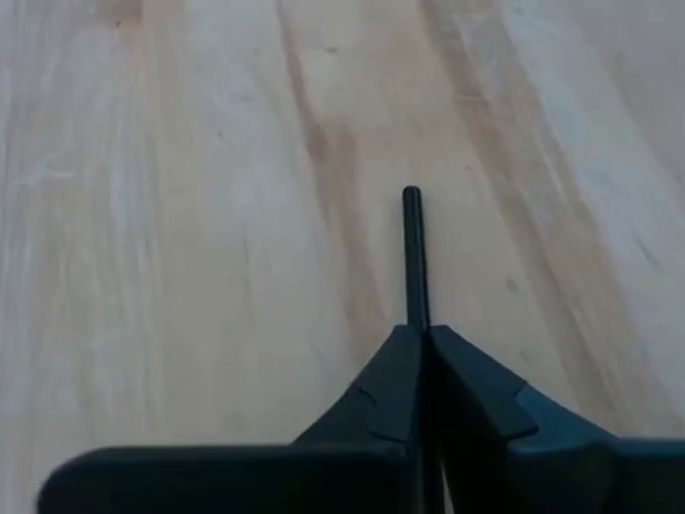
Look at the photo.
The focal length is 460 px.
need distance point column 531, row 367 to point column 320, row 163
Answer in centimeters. 7.5 cm
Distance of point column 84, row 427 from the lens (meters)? 0.110 m
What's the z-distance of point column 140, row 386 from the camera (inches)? 4.4 in
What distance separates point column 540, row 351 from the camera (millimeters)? 102 mm
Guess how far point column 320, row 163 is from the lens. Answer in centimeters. 12.8 cm
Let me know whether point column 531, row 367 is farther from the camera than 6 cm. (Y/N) Y
